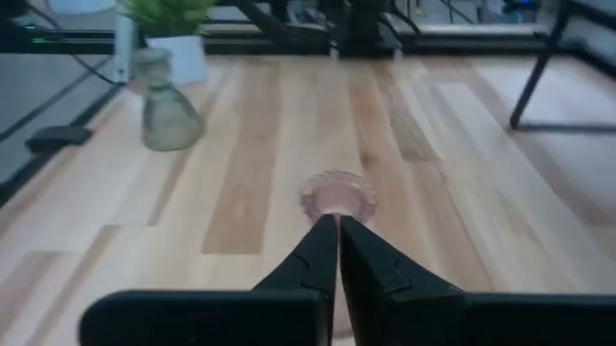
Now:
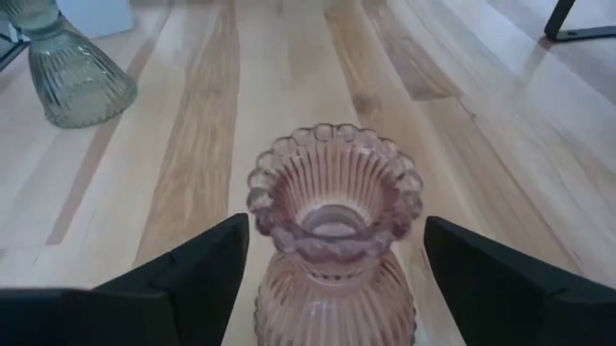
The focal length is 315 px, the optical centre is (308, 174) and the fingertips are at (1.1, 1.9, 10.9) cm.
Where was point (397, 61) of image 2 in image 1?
[397, 130]
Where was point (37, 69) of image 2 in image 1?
[146, 109]
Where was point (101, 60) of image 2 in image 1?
[187, 107]
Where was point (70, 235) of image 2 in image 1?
[162, 222]
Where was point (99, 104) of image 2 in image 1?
[179, 136]
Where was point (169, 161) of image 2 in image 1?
[227, 182]
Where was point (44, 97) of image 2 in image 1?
[146, 127]
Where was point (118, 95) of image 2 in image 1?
[192, 131]
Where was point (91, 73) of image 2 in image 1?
[179, 115]
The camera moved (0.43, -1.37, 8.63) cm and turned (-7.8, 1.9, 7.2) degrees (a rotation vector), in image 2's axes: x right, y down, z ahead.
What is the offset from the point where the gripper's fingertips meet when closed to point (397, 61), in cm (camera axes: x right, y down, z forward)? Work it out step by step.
Same point in image 1: (397, 130)
Lens distortion: small
Corrected for the turn = (397, 130) rotated by (7.8, -1.9, -7.2) degrees = (379, 75)
Shift in x = 379 - 397 = -18 px
Pixels from centre = 379 - 308 = 71 px
Depth = (focal length * move right - pixels from centre * move ahead) / shift = (315 * 0.43 - 71 * 8.63) / (-18) = (135.45 - 612.73) / (-18) = -477.28 / (-18) = 26.5 cm
Right of the camera = (x - centre x) * depth / focal length = (397 - 308) * 26.5 / 315 = 7.5 cm
Down from the camera = (y - centre y) * depth / focal length = (61 - 174) * 26.5 / 315 = -9.5 cm
Offset = (right, down, depth) - fingertips = (7.5, -9.5, 26.5) - (1.1, 1.9, 10.9) = (6.4, -11.4, 15.6) cm
Between the fingers? no
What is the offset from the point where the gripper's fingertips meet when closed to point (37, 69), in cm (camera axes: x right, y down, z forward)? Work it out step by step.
Same point in image 1: (146, 109)
Lens distortion: small
Corrected for the turn = (146, 109) rotated by (7.8, -1.9, -7.2) degrees = (117, 84)
Shift in x = 117 - 37 = 80 px
Pixels from centre = 117 - 308 = -191 px
Depth = (focal length * move right - pixels from centre * move ahead) / shift = (315 * 0.43 - (-191) * 8.63) / 80 = (135.45 - (-1648.33)) / 80 = 1783.78 / 80 = 22.3 cm
Right of the camera: about -19.5 cm
Down from the camera: about -7.5 cm
Offset = (right, down, depth) - fingertips = (-19.5, -7.5, 22.3) - (1.1, 1.9, 10.9) = (-20.6, -9.4, 11.4) cm
Between the fingers? no
